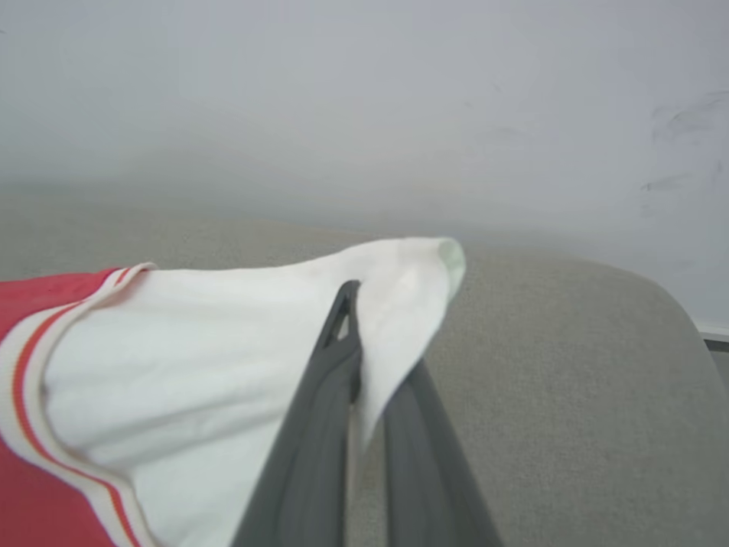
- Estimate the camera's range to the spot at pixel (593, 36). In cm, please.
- 35.8 cm
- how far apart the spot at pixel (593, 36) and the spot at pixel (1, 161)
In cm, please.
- 86.5 cm
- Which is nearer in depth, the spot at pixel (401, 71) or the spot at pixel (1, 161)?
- The spot at pixel (401, 71)
